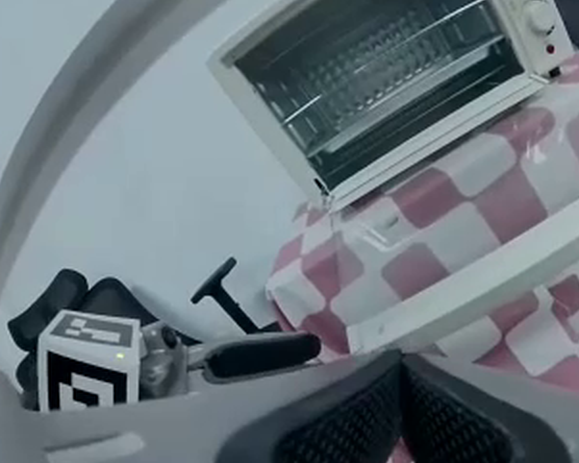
(1) Compare point (356,302) with point (149,231): which one is closer to the camera?
Solution: The nearer one is point (356,302).
(2) What's the depth to point (283,139)?
Solution: I'd say 0.373 meters.
(3) Distance of the oven @ (383,48) relative to point (453,164)?
Solution: ~0.345 meters
